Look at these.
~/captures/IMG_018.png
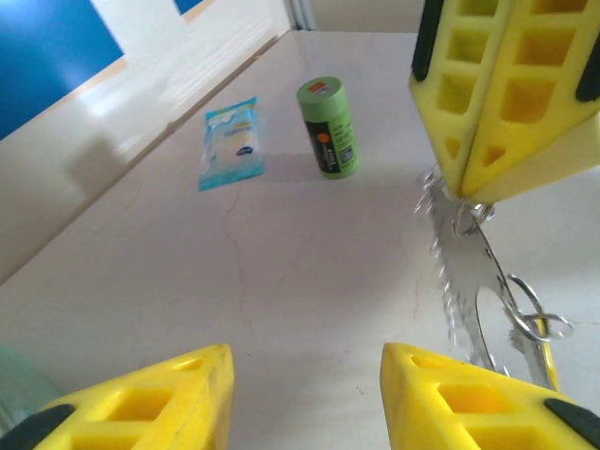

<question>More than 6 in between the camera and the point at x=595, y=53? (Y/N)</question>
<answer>N</answer>
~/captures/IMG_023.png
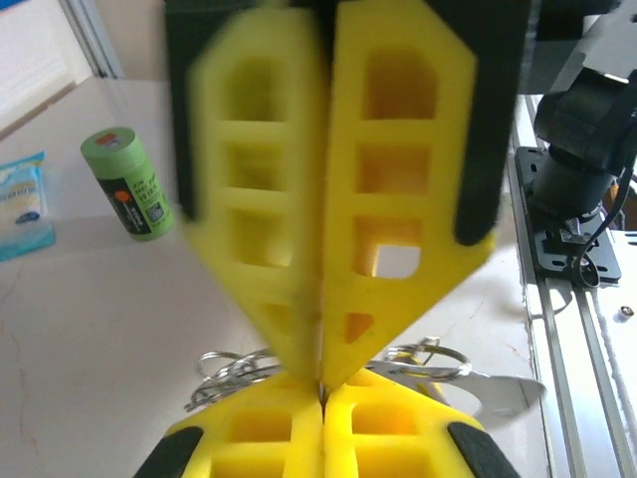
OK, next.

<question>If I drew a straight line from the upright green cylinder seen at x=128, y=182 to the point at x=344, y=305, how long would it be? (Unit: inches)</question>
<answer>13.8 in</answer>
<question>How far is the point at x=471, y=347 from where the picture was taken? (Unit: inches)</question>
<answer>12.2 in</answer>
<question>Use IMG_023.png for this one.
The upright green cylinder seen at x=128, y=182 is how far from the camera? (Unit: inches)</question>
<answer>14.1 in</answer>
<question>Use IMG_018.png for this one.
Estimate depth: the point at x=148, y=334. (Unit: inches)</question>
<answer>15.1 in</answer>
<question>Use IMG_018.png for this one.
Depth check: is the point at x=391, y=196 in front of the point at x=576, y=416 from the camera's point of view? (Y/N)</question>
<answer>N</answer>
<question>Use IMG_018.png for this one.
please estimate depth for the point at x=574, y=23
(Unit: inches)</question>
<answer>3.2 in</answer>
